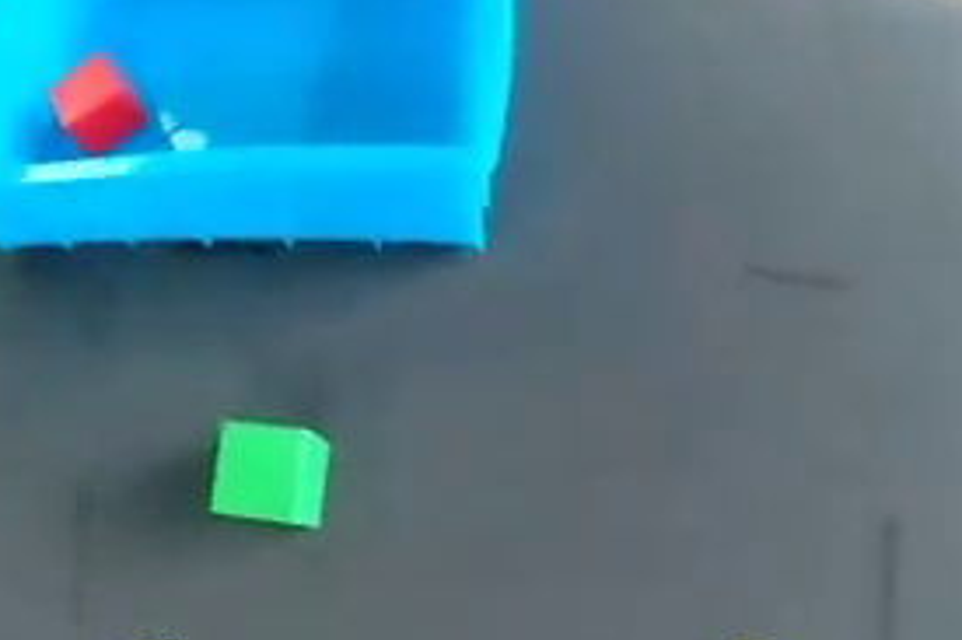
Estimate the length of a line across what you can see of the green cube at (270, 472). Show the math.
True size: about 3.0 cm
Edge pixels: (264, 519), (277, 426)
Apparent size = sqrt((277 - 264)^2 + (519 - 426)^2) = 94 px
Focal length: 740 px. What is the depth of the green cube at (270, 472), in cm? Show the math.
Depth = focal length * true size / apparent size = 740 * 3.0 / 94 = 23.6 cm
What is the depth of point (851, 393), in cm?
25.2
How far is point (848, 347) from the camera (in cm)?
25.6
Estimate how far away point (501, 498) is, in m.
0.251
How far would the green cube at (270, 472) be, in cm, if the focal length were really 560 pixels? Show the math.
Depth = focal length * true size / apparent size = 560 * 3.0 / 94 = 17.9 cm
